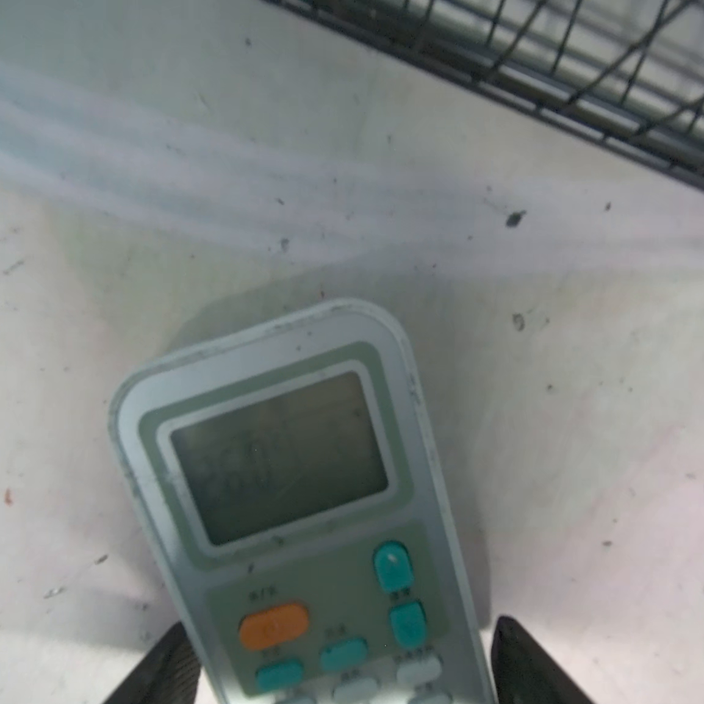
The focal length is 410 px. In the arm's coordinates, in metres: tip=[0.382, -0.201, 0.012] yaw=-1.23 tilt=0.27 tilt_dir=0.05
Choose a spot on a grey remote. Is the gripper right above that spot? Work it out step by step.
Grey remote: pixel (278, 456)
Spot straight below the gripper: (337, 638)
Error right in the image ≈ -0.011 m
Error up in the image ≈ 0.043 m
Image right, in the arm's axes = (cos(yaw), sin(yaw)) = (cos(-1.23), sin(-1.23)) = (0.334, -0.942)
Image up, in the arm's axes = (-sin(yaw), cos(yaw)) = (0.942, 0.334)
Move = error right × image right + error up × image up = -0.011 × (0.334, -0.942) + 0.043 × (0.942, 0.334) = (0.037, 0.025) m
Goal = tip + move = (0.382, -0.201) + (0.037, 0.025) = (0.419, -0.176) m
Distance to move = √(0.037² + 0.025²) = 0.045 m
Lined up (within 0.02 m)? 0.045 ≥ 0.02, so no
